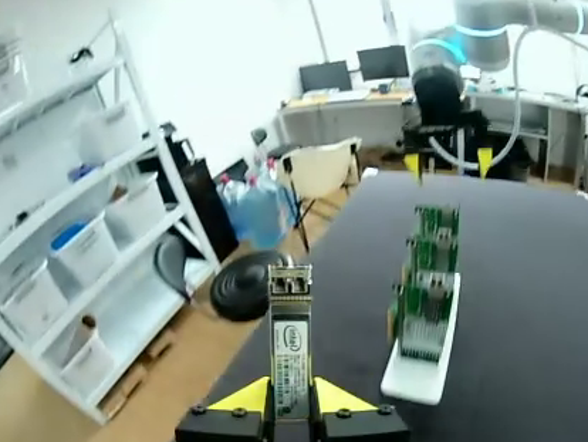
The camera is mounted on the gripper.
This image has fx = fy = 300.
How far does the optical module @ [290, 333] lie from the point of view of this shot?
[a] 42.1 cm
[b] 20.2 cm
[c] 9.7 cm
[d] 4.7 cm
c
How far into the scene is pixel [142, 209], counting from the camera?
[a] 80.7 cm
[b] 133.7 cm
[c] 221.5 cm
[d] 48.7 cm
b
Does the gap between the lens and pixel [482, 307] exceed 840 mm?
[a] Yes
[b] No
b
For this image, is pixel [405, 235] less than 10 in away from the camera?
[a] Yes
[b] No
b
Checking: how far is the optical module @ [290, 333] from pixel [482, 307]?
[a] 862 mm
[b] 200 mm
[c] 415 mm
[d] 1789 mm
c
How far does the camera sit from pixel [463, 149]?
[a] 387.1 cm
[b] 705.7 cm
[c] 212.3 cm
c
